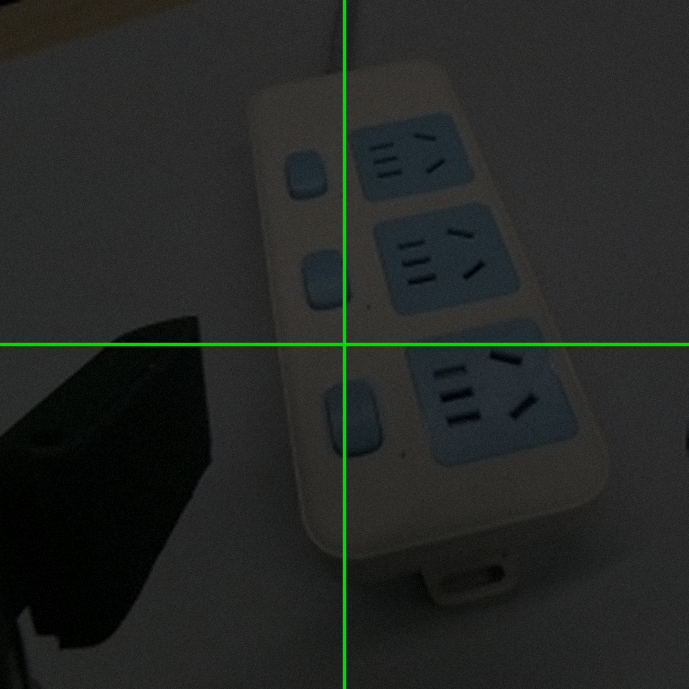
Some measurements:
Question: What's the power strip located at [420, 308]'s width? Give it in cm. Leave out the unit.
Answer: 6.8

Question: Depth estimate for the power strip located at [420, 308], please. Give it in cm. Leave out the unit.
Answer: 16.1

